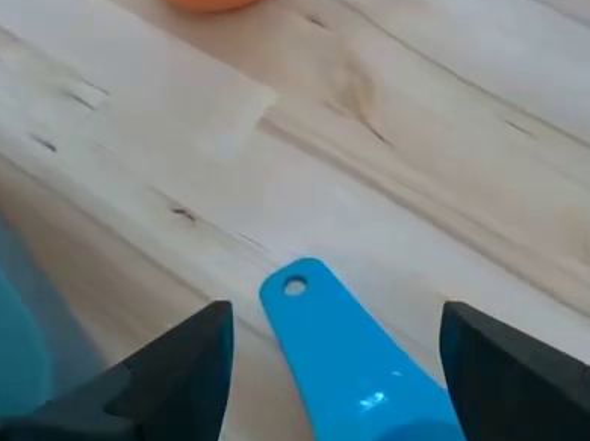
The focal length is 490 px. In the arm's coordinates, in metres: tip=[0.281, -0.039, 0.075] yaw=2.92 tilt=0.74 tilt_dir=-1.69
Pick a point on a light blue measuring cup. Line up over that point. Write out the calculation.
Light blue measuring cup: pixel (366, 396)
Spot straight below the gripper: (339, 366)
Gap right in the image ≈ 0.008 m
Gap up in the image ≈ -0.010 m
Image right, in the arm's axes = (cos(yaw), sin(yaw)) = (cos(2.92), sin(2.92)) = (-0.976, 0.220)
Image up, in the arm's axes = (-sin(yaw), cos(yaw)) = (-0.220, -0.976)
Move = gap right × image right + gap up × image up = 0.008 × (-0.976, 0.220) + (-0.010) × (-0.220, -0.976) = (-0.006, 0.012) m
New position = tip + move = (0.281, -0.039) + (-0.006, 0.012) = (0.275, -0.027) m
Distance to move = √((-0.006)² + 0.012²) = 0.013 m
Already lined up (within 0.02 m)? 0.013 < 0.02, so yes
